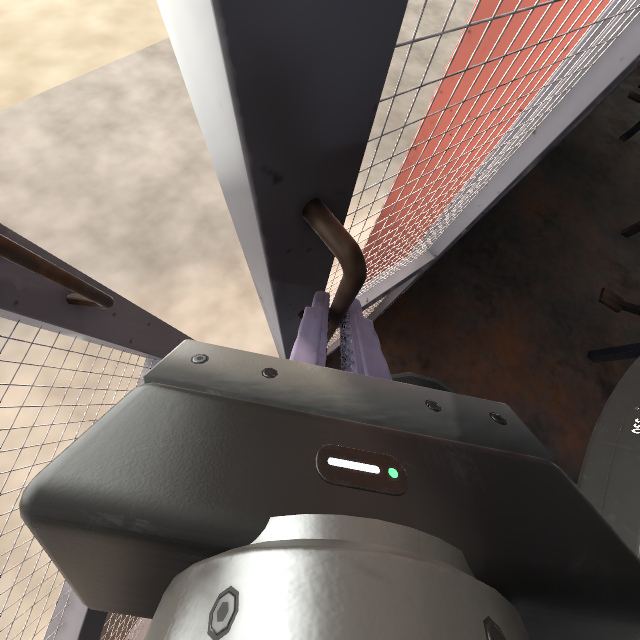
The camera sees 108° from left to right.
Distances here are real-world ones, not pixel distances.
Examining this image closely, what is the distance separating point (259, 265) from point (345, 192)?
0.231 ft

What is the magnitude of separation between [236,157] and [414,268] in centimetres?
54.9

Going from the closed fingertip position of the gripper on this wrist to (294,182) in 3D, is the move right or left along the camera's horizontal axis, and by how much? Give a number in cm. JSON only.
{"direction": "left", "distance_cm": 2.3}

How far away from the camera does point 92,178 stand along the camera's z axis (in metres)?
1.35

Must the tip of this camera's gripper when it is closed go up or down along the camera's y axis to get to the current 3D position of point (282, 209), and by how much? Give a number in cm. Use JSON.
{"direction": "up", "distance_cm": 4.1}

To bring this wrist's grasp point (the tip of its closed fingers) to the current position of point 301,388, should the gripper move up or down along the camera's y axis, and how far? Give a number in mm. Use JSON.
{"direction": "down", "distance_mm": 29}

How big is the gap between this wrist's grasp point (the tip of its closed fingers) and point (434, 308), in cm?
129.6

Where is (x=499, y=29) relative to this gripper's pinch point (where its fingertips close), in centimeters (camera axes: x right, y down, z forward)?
(25.1, -41.6, 15.3)

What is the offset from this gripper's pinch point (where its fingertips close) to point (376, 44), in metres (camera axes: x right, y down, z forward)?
(0.006, -0.076, -0.114)

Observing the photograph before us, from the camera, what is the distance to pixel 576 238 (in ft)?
5.30

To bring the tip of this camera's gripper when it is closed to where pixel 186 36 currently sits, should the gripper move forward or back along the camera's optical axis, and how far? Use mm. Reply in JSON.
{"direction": "back", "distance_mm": 121}

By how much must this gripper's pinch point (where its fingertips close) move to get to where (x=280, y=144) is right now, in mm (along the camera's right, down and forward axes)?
(-25, -51, -106)

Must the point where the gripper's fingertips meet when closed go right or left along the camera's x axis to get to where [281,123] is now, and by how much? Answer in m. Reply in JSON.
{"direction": "left", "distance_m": 0.024}

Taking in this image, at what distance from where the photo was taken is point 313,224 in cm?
11.4

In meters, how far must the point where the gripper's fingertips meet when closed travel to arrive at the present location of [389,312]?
1.15

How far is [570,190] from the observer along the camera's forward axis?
1777 millimetres

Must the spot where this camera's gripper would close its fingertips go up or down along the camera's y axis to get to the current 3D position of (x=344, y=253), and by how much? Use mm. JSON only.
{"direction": "up", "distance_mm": 21}

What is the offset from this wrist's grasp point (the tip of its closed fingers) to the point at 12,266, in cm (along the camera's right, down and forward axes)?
(-26.0, -3.4, 0.1)

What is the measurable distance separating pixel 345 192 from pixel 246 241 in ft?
0.22

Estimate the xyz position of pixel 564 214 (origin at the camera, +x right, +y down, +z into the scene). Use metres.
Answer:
(1.781, -0.769, 1.682)
